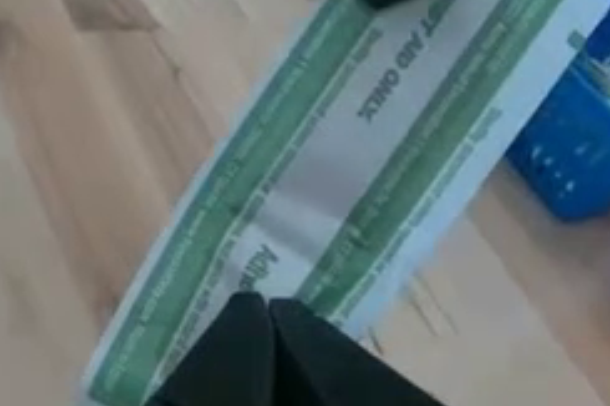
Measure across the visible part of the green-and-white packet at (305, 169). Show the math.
True size ~ 3.2 cm
Edge pixels: (240, 122), (424, 255)
Apparent size = sqrt((424 - 240)**2 + (255 - 122)**2) = 227 px
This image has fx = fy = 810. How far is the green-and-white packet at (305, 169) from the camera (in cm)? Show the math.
Distance from the camera = focal length * true size / apparent size = 810 * 3.2 / 227 = 11.4 cm
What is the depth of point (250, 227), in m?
0.117
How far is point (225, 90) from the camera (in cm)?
33.6
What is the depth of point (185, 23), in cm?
35.6
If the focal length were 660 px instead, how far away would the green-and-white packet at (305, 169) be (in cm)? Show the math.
Distance from the camera = focal length * true size / apparent size = 660 * 3.2 / 227 = 9.3 cm
